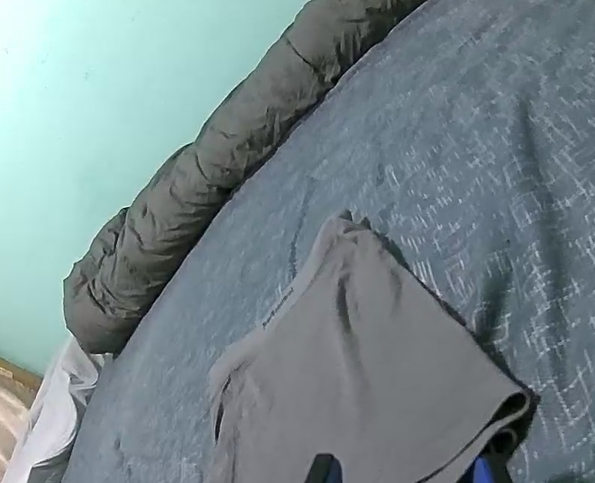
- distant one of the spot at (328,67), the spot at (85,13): the spot at (85,13)
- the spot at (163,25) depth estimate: 112.8 centimetres
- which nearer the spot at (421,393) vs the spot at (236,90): the spot at (421,393)
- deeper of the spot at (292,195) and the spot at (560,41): the spot at (292,195)
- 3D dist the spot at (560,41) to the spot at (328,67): 57.6 centimetres
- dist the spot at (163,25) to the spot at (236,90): 39.1 centimetres
